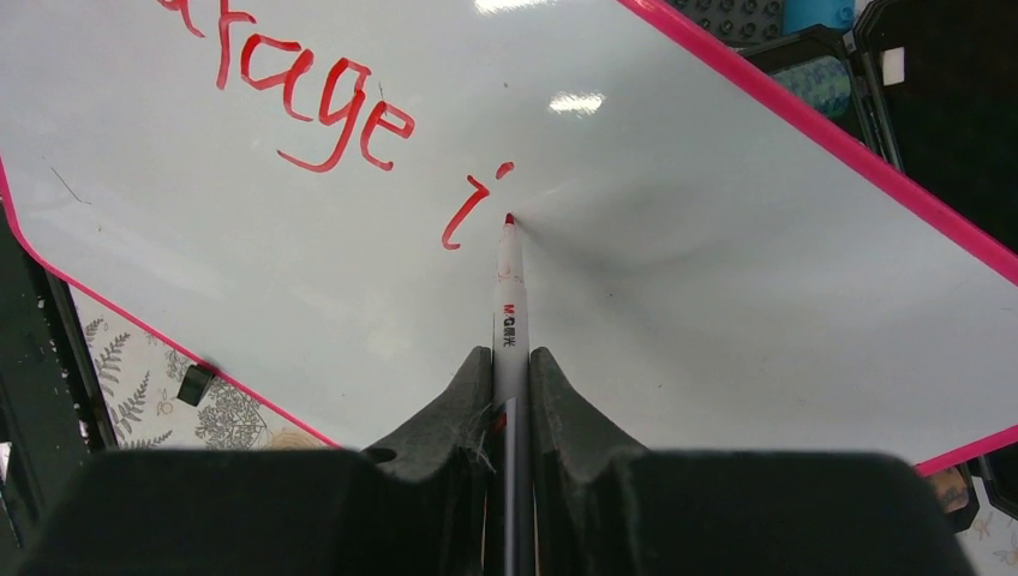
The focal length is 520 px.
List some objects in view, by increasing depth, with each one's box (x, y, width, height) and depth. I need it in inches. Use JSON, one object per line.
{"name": "white whiteboard", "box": [0, 0, 1018, 470], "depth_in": 8.3}
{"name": "blue cylindrical object", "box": [771, 56, 81, 63], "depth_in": 12.0}
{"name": "black binder clip", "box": [176, 365, 39, 42], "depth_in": 12.3}

